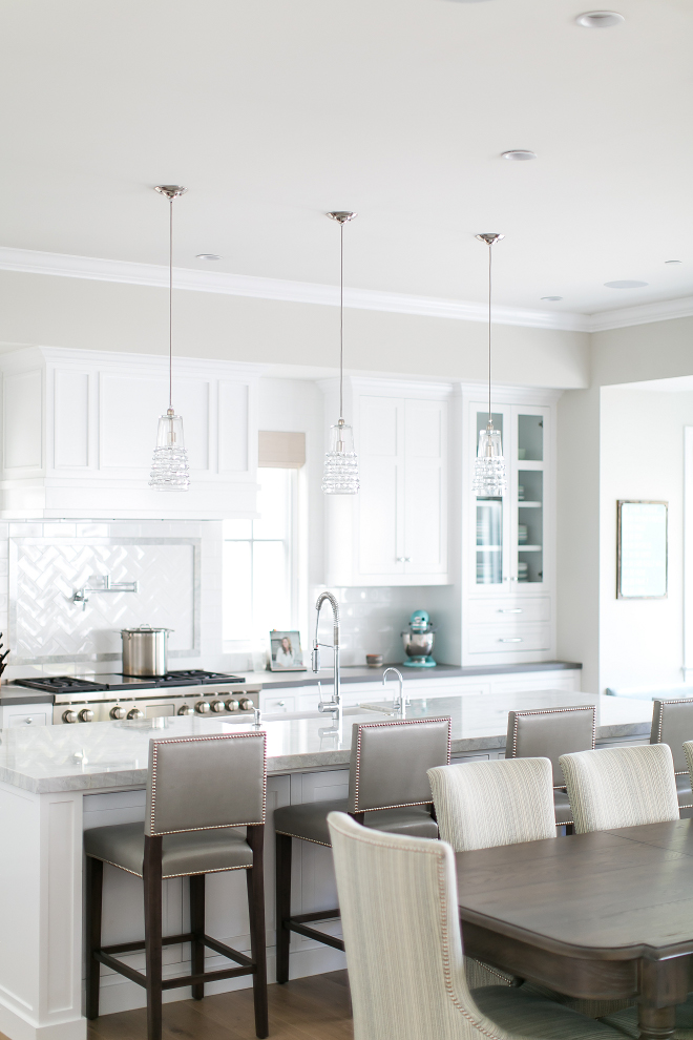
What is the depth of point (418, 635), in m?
6.672
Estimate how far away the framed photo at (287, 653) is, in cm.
634.0
